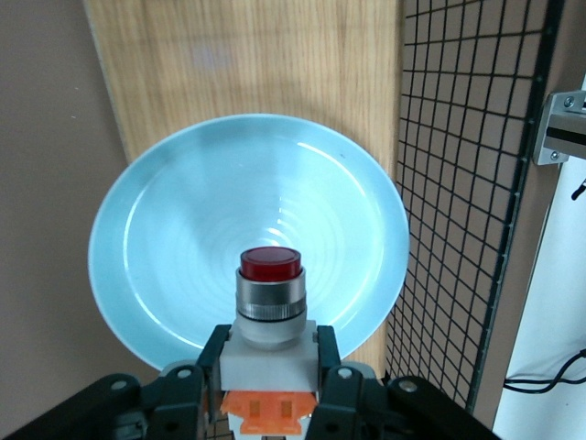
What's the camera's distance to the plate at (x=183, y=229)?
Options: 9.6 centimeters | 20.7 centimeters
20.7 centimeters
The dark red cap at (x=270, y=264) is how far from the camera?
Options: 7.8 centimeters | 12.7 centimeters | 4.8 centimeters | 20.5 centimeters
12.7 centimeters
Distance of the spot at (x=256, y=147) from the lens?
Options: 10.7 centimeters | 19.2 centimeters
19.2 centimeters
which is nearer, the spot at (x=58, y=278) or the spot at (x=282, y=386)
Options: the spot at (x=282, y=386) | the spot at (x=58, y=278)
the spot at (x=282, y=386)
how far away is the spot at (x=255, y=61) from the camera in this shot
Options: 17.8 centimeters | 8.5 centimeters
17.8 centimeters
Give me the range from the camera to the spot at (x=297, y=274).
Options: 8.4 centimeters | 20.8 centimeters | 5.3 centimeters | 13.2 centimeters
13.2 centimeters
